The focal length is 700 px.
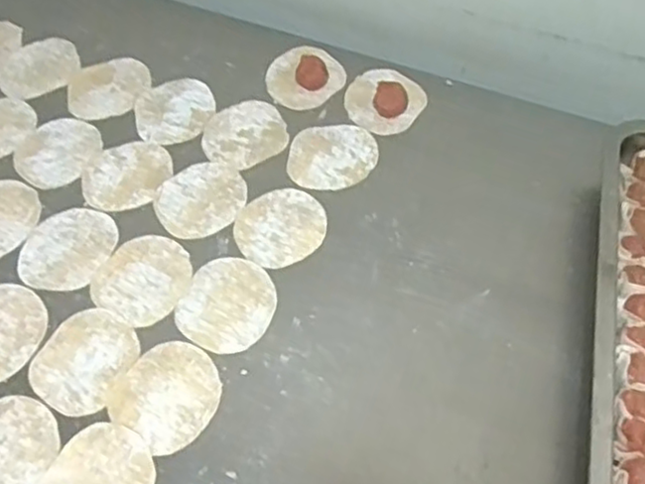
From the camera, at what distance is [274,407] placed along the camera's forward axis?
52.5 centimetres

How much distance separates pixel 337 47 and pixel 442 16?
11.1 centimetres

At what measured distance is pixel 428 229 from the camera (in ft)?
2.042

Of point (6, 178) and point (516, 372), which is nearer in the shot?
point (516, 372)

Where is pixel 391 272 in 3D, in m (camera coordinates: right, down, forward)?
(0.059, 0.026, 0.596)

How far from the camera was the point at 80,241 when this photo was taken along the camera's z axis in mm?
608

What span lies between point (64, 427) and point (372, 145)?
363mm

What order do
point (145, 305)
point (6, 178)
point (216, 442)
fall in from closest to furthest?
point (216, 442)
point (145, 305)
point (6, 178)

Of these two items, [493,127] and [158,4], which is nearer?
[493,127]

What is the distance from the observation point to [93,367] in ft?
1.780

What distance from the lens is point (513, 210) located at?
633 mm

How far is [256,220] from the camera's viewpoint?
619 millimetres

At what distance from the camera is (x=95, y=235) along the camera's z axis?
2.006 ft

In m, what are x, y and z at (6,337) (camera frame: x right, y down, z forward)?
(-0.250, 0.076, 0.556)

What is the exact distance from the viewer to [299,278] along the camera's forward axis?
58.7 cm

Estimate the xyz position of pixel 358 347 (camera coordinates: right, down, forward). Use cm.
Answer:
(2.9, 8.4, 55.3)

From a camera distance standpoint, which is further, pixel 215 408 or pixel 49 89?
pixel 49 89

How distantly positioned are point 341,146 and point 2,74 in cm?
35.1

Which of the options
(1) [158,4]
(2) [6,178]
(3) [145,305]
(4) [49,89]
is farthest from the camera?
(1) [158,4]

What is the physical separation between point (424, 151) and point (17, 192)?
0.374 metres

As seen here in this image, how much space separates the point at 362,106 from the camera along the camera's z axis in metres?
0.693

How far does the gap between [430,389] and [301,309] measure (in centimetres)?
12.1

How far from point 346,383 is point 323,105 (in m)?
0.296
